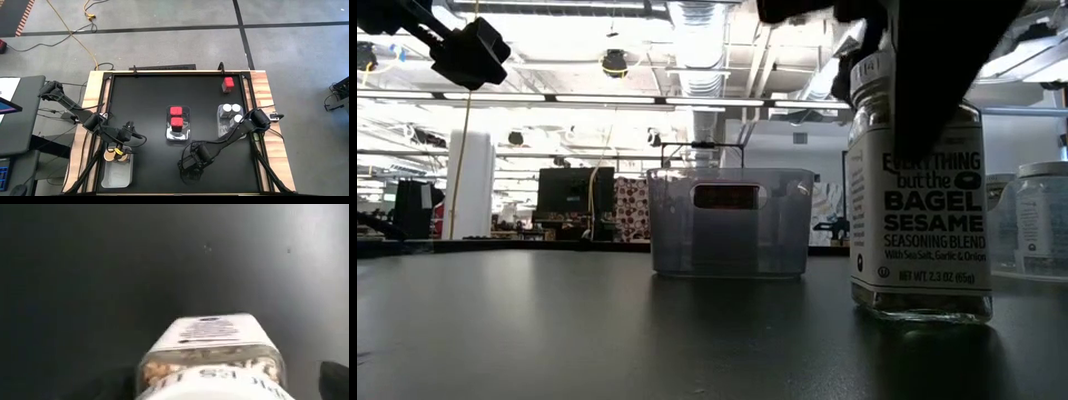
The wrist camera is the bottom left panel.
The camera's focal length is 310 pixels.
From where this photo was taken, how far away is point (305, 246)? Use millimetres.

154 millimetres

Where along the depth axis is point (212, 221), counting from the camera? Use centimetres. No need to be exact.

16 centimetres

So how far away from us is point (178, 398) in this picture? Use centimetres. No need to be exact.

6 centimetres

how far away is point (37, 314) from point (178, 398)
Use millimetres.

141 millimetres

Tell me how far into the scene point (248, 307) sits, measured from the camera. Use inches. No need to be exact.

6 inches

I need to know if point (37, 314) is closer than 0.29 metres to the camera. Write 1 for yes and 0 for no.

1

